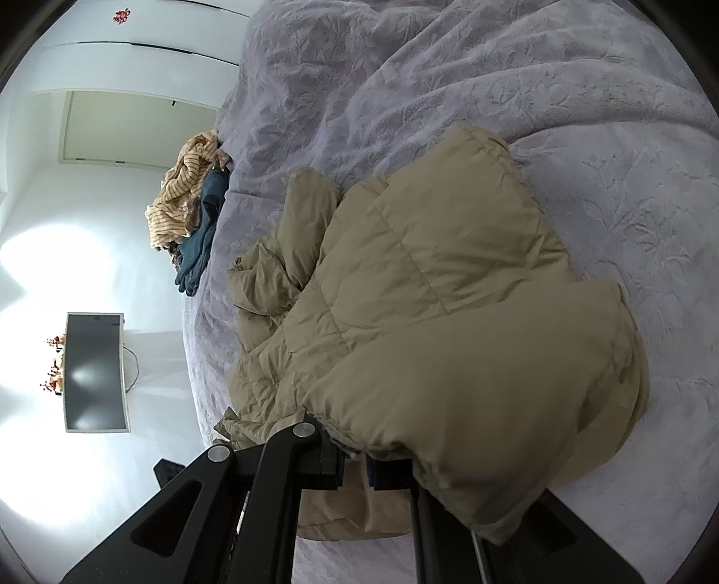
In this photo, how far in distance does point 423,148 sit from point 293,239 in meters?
0.184

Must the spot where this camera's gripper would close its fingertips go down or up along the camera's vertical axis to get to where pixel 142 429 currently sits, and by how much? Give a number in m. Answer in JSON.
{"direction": "down", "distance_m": 0.644}

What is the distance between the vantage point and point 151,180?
193.9cm

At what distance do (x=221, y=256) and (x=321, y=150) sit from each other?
0.970ft

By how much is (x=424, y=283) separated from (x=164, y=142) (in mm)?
2897

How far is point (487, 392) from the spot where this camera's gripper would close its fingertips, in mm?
77

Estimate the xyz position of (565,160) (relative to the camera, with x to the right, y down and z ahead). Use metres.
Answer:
(0.174, -0.122, 0.153)

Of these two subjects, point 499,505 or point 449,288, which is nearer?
point 499,505

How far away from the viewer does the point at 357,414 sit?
70mm

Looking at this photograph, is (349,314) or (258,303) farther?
(258,303)

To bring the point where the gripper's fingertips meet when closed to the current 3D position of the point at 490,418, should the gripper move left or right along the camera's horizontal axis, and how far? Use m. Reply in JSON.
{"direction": "right", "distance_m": 0.032}

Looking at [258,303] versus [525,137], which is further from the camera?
[258,303]

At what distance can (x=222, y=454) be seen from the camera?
0.225 feet

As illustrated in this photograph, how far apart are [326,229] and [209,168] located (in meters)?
0.896

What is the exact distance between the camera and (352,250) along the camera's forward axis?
0.260 metres

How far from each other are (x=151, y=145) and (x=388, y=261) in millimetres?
2910

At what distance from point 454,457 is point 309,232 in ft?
0.931

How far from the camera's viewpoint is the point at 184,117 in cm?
168.6

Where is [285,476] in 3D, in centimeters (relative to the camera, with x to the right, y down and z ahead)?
(-1.8, 4.4, 6.1)

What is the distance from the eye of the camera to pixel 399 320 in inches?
8.74

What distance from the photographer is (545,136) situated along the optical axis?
16.1 cm

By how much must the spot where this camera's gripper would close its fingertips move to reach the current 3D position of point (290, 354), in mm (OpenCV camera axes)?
(-83, 25, 227)

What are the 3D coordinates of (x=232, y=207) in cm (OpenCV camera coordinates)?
(-24.4, -20.3, 49.7)

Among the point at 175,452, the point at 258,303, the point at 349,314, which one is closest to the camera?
the point at 349,314

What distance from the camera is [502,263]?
6.62 inches

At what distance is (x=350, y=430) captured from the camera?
0.229 ft

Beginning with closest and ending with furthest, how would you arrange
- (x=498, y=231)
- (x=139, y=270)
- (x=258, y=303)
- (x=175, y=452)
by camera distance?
(x=498, y=231)
(x=258, y=303)
(x=175, y=452)
(x=139, y=270)
